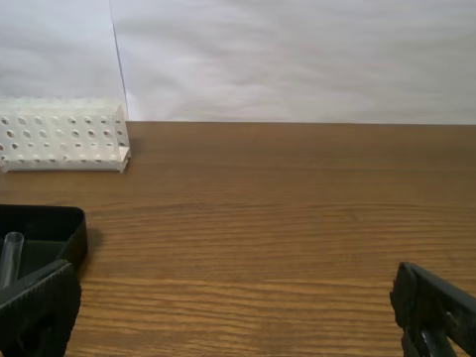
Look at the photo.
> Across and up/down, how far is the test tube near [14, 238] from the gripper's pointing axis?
9.4 inches left, then 5.7 inches down
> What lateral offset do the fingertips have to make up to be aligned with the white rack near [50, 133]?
10.4 inches left
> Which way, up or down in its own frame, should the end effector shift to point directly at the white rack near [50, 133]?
down
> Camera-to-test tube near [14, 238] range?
13.6 inches
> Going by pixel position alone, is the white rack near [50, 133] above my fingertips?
yes
